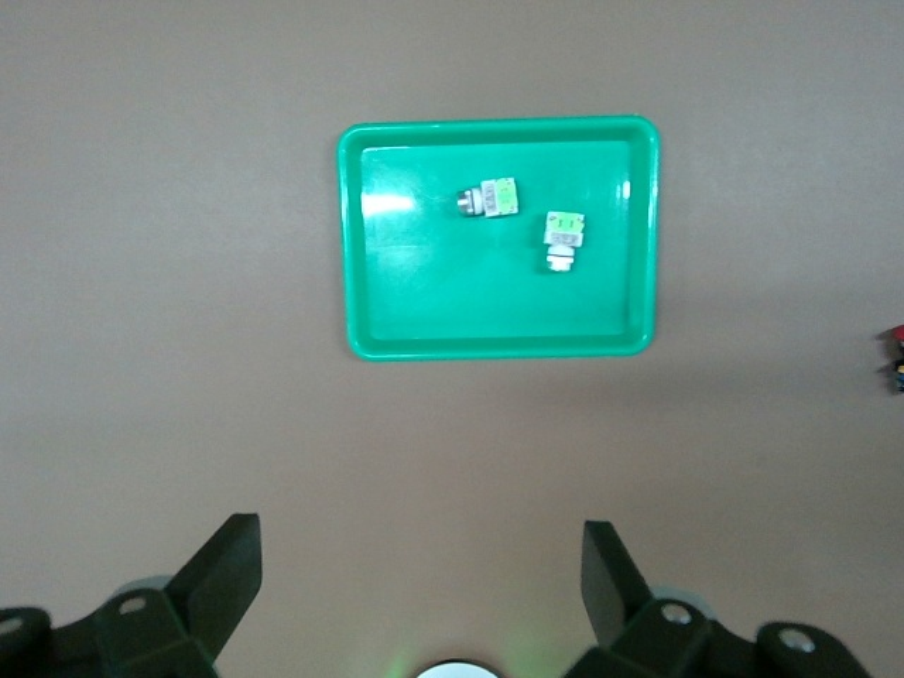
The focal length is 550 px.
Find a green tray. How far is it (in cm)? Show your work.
Pixel: (365, 304)
Edges: (342, 242), (656, 235)
Apparent size = √((656 − 342)² + (242 − 235)²) = 314 px
Actual size ≈ 33.8 cm
Distance = focal length × actual size ÷ apparent size = 550 × 33.8 ÷ 314 = 59.2 cm
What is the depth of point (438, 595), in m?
0.688
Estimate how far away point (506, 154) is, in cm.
59.2
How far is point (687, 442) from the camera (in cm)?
64.8
